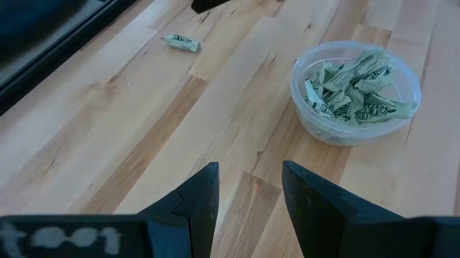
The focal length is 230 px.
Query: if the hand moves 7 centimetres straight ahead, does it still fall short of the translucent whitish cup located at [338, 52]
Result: Yes.
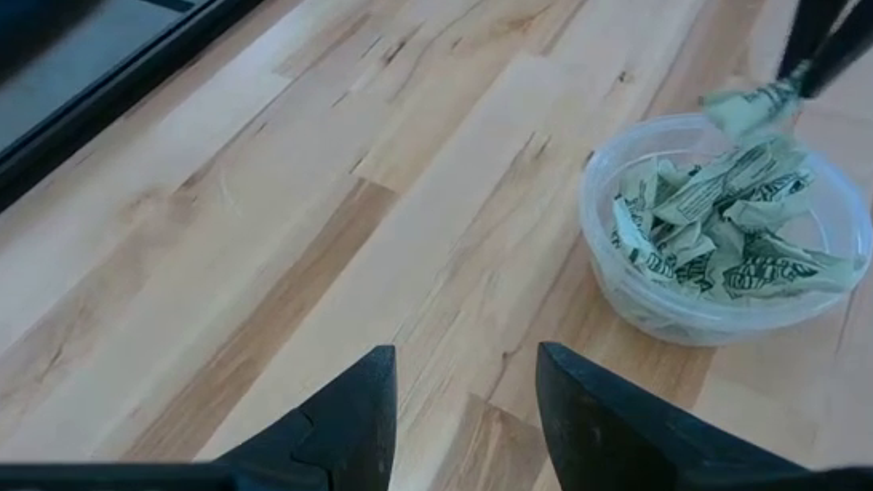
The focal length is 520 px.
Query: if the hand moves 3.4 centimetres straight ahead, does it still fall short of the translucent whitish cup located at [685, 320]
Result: Yes.
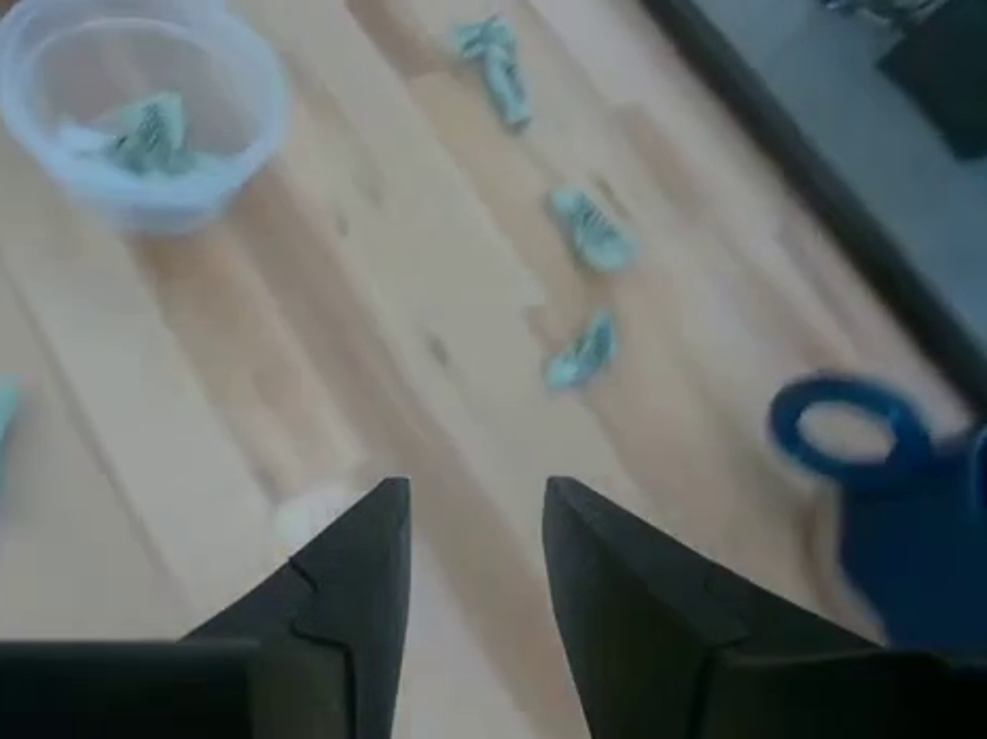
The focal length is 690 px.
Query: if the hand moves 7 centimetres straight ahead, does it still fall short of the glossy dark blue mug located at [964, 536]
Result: Yes.
